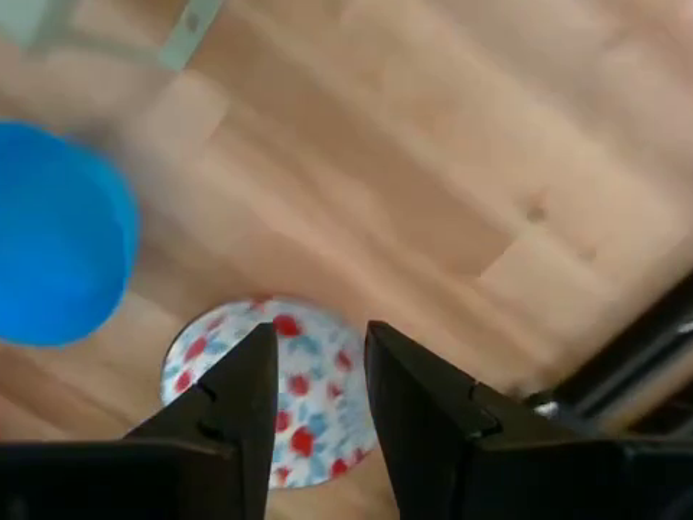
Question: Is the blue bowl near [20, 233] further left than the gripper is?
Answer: Yes.

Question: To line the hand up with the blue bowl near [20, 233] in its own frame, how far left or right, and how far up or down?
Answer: Left by 16.8 cm; down by 2.7 cm.

